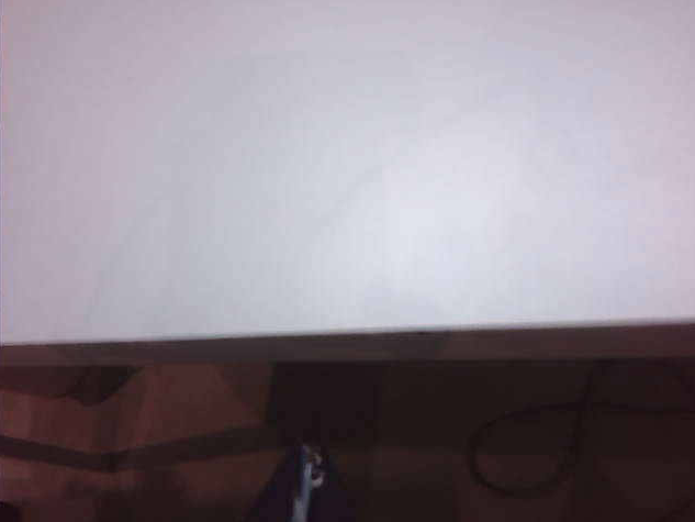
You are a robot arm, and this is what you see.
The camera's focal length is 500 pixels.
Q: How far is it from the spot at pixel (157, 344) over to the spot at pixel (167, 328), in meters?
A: 0.009
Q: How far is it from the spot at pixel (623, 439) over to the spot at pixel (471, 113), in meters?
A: 0.661
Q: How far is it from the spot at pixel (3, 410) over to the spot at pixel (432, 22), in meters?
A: 1.206
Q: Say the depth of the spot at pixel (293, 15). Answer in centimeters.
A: 22.3
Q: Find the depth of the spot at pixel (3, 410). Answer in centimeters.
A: 104.8
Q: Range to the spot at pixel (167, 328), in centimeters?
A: 16.4
